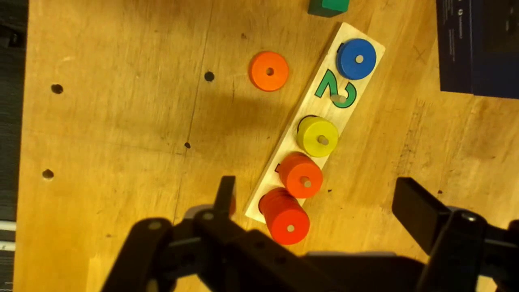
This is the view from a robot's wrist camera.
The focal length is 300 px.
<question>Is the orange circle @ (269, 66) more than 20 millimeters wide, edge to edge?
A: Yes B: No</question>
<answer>A</answer>
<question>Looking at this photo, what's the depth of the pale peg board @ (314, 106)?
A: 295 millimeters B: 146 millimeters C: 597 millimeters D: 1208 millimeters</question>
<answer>A</answer>
